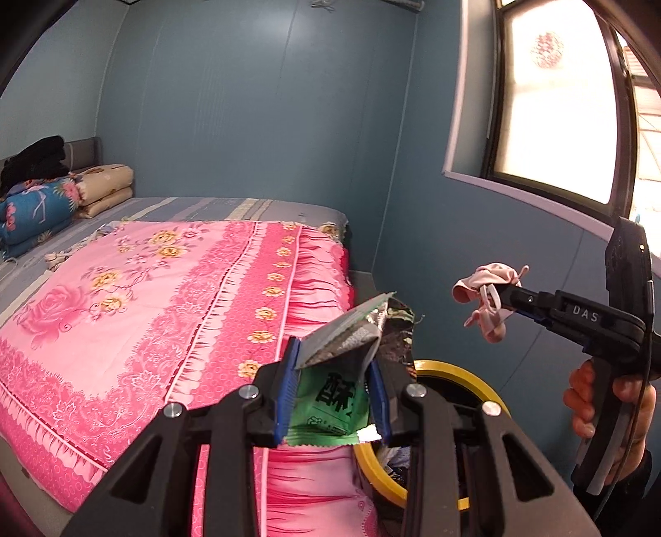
From the lens, the pink flowered cover at pixel 144,310 is about 51.6 cm away.
The distance of the pink mask at pixel 486,283 from the pink flowered cover at pixel 144,310 is about 69.0 cm.
The straight-line distance between the spot at 416,182 and the spot at 392,278 is 55.2 cm.
The depth gap between the green snack wrapper at pixel 330,403 and the farther pink mask at pixel 486,283 is 8.5 cm.
With the spot at 265,319 set to zero depth, the spot at 416,182 sits at 60.2 cm.
The spot at 334,488 appears at a camera distance of 26.1 cm.
Of the spot at 392,278 and the spot at 257,480, the camera is farther from the spot at 392,278.
